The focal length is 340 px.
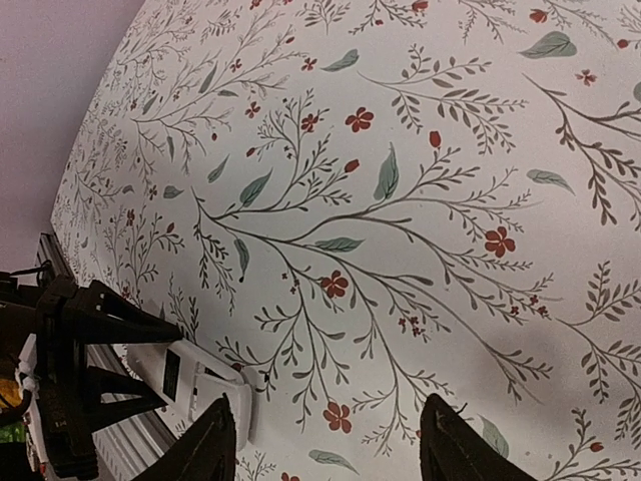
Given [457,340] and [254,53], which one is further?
[254,53]

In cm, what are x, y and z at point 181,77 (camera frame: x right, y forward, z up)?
(-14.8, 31.3, 16.9)

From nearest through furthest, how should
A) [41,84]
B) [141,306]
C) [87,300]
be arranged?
[87,300]
[141,306]
[41,84]

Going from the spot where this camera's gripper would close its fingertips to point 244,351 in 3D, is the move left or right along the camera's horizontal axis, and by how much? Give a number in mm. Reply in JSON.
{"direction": "left", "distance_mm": 51}

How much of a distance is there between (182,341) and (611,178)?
0.900 ft

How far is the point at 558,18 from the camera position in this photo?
0.442ft

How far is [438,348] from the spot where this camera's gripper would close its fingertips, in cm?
7.7

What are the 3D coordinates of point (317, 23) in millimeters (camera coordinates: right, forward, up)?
(-3, 225, 163)

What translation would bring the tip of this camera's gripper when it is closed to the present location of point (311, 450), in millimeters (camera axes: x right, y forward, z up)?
(-7, 79, -70)

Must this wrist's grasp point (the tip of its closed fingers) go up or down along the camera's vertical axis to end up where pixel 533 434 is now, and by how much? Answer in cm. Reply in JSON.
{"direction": "down", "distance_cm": 3.7}

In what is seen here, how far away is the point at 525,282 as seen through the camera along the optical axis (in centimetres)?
13.4

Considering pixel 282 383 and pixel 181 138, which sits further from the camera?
pixel 181 138

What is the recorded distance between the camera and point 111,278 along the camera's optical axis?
0.32 metres

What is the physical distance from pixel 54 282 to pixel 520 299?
0.28 meters

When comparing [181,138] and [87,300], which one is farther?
[181,138]

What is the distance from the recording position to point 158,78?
34.5 cm

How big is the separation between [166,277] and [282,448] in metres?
0.16

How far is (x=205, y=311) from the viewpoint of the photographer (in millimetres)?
232

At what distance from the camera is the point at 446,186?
0.16 metres

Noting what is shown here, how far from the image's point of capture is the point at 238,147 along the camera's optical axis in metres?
0.24

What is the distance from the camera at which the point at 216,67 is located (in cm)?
28.1

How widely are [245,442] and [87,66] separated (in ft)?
2.22

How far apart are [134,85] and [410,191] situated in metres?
0.41

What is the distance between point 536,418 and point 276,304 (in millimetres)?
154

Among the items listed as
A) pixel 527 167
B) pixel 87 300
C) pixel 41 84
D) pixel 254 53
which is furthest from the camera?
pixel 41 84

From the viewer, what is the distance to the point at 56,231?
0.47 m

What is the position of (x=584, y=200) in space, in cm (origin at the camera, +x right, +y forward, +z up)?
(11.9, 12.4, 1.7)
